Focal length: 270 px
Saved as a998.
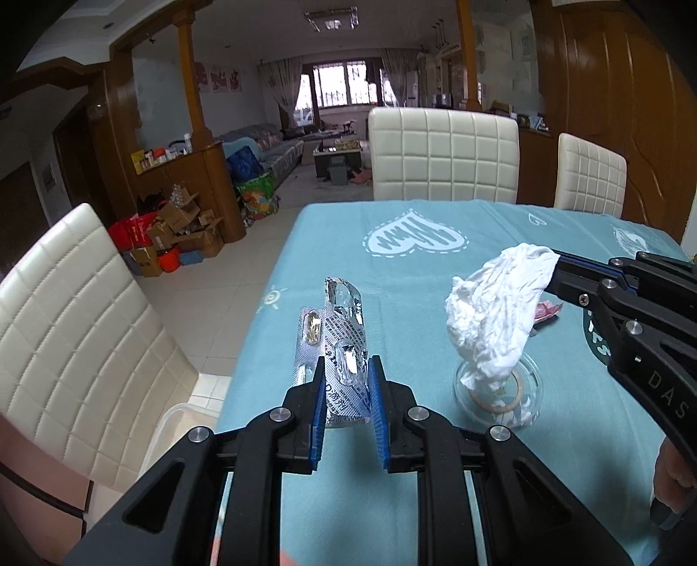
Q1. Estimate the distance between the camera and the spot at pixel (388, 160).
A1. 0.572 metres

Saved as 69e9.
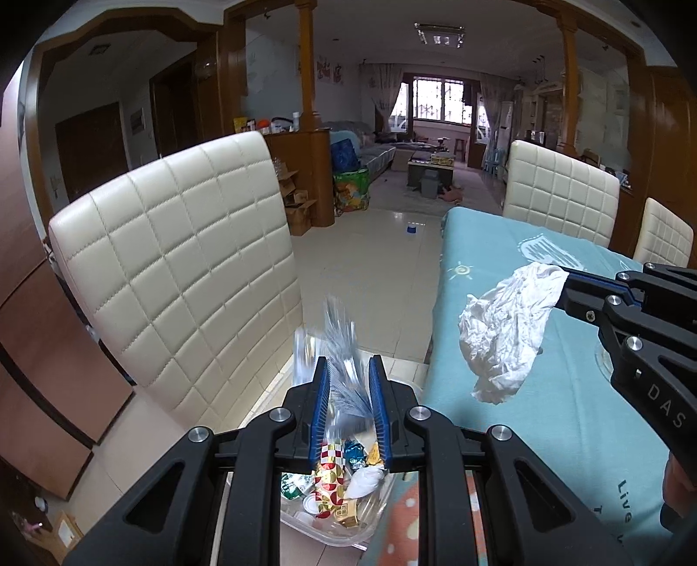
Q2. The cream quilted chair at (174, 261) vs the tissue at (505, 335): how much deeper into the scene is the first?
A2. 0.206 metres

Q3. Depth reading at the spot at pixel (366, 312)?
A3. 1.449 metres

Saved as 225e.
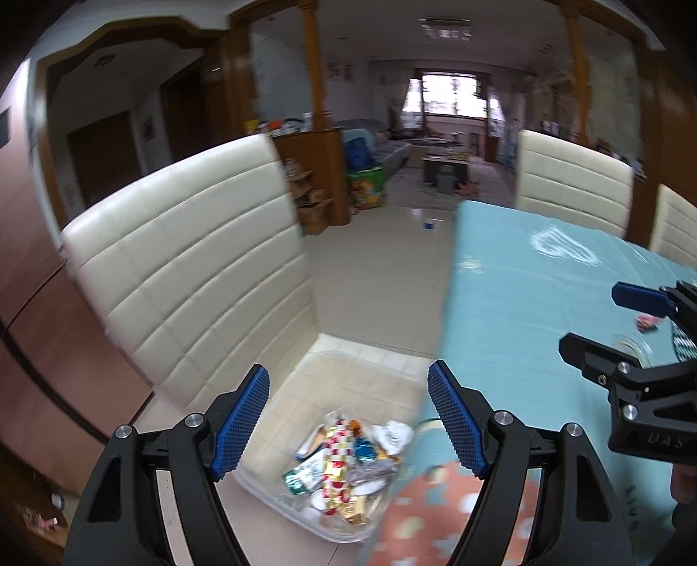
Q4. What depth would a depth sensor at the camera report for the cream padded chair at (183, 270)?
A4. 0.324 metres

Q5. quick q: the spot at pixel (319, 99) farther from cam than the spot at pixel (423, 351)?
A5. Yep

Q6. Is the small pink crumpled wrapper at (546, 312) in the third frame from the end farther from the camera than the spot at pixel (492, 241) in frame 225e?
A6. Nope

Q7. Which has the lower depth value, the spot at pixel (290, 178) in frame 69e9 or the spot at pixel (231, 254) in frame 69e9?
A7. The spot at pixel (231, 254) in frame 69e9

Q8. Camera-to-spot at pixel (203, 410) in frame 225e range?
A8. 0.366 metres

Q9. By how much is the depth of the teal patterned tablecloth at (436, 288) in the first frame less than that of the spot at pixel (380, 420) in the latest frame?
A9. 0.181 metres

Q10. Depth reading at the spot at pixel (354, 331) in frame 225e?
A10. 1.337 metres

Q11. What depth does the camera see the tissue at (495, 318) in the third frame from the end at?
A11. 0.091 metres

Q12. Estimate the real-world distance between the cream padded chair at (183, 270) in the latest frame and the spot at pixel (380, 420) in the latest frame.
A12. 0.444 metres

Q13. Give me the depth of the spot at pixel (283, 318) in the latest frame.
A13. 0.542 metres

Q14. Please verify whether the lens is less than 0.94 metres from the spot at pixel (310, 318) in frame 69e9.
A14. Nope

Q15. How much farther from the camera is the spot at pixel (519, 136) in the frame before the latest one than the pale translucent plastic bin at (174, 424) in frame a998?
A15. 3.123 metres

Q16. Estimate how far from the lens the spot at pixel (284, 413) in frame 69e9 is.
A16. 0.078 metres

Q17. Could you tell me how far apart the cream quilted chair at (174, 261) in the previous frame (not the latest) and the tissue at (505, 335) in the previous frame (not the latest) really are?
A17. 0.371 metres

